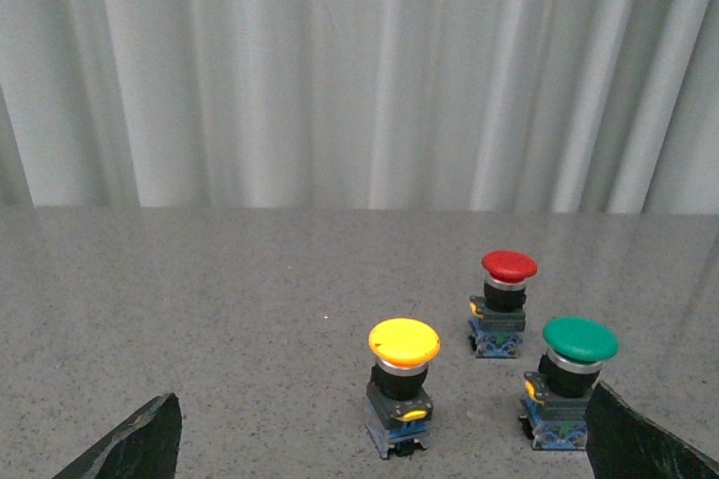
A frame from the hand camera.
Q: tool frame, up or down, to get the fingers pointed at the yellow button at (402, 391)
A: down
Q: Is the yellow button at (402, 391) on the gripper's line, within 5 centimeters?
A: No
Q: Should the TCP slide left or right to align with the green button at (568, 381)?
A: right
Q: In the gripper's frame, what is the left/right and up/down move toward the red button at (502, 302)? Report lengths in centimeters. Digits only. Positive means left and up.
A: [-11.6, -10.8]
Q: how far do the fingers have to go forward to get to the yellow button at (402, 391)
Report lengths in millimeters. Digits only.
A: 128
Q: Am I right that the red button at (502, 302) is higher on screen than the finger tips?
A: Yes
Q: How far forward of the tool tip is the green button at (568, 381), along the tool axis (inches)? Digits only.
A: 5.3
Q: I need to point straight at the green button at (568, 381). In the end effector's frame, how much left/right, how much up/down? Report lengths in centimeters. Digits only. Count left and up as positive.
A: [-12.3, -10.3]
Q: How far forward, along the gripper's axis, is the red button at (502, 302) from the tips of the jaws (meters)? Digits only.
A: 0.228
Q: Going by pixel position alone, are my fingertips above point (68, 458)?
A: Yes
